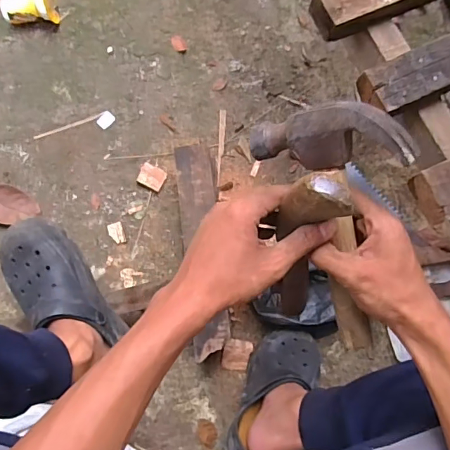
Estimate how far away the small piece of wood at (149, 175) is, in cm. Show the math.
Edge pixels: (139, 171), (164, 183)
Real size ~ 5.3 cm
Size in the image = sqrt((164 - 139)**2 + (183 - 171)**2) = 28 px
Focal length ~ 450 px
Depth = focal length * real size / size in the image = 450 * 5.3 / 28 = 85.2 cm
